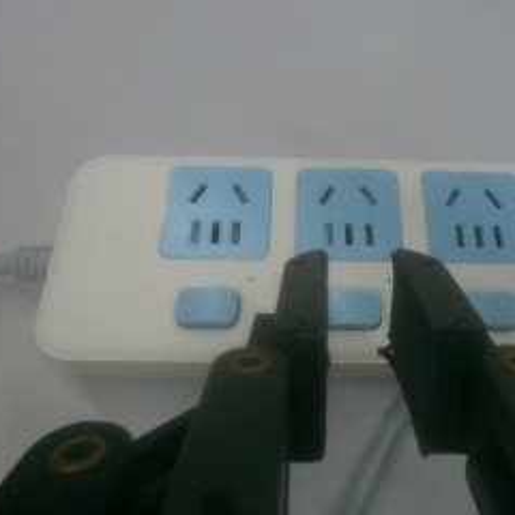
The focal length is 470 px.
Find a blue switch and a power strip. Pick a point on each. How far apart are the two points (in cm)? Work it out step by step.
Blue switch: pixel (207, 307), depth ≈ 13.5 cm
Power strip: pixel (185, 228), depth ≈ 14.7 cm
Gap in the image plane ≈ 2.6 cm
Depth gap = 14.7 - 13.5 = 1.2 cm
Straight-line distance = √(gap in the image plane² + depth gap²) = √(2.6² + 1.2²) = 2.9 cm
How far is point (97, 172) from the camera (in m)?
0.155
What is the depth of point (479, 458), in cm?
7.2
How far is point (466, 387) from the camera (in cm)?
7.6
